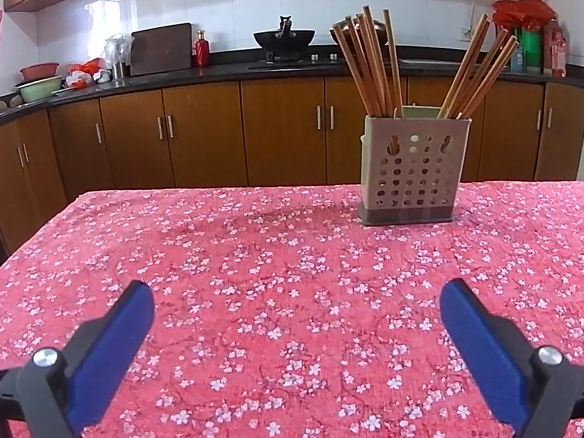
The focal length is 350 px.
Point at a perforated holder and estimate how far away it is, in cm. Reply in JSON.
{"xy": [411, 168], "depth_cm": 41.1}
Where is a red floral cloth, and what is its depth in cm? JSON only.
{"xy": [299, 394], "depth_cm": 21.5}
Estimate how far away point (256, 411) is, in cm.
20.2
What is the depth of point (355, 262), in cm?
36.5
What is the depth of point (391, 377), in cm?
22.4
